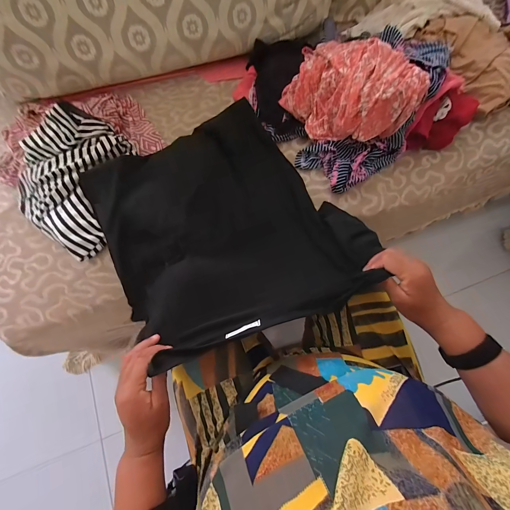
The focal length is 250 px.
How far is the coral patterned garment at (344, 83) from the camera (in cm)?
55.5
